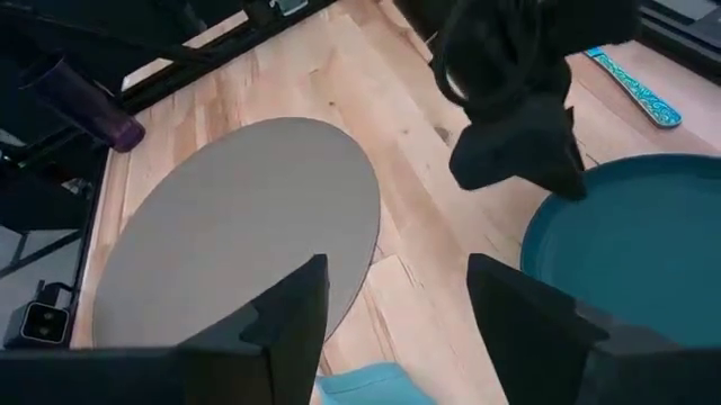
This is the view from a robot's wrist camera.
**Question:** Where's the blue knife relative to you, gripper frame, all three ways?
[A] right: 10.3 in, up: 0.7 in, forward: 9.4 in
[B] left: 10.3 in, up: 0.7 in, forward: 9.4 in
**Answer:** A

